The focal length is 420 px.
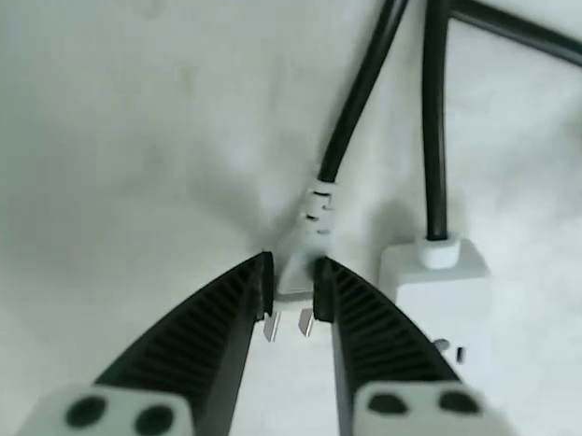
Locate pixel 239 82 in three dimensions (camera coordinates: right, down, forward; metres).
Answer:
(-0.015, -0.039, 0.121)

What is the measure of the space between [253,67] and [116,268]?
9.1cm

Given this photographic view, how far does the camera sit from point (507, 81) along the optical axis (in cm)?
12.1

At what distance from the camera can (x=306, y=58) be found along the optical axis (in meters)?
0.117

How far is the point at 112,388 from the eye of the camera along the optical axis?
0.079 meters

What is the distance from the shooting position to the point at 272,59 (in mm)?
117

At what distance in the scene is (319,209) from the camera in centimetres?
13.5

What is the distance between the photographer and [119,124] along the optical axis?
0.128 m

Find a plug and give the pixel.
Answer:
[302,246]

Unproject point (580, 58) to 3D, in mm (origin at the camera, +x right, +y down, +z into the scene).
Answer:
(79, -44, 116)

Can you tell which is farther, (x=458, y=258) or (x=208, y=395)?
(x=458, y=258)

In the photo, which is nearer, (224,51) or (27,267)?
(224,51)

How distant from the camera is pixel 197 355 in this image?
0.297 feet

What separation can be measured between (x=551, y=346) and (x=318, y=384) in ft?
0.315

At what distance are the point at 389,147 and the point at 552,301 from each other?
0.091m

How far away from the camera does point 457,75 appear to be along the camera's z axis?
121 mm

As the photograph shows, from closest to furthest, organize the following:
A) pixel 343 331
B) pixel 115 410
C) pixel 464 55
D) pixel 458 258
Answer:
pixel 115 410 → pixel 343 331 → pixel 464 55 → pixel 458 258

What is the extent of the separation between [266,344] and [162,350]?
0.083 meters
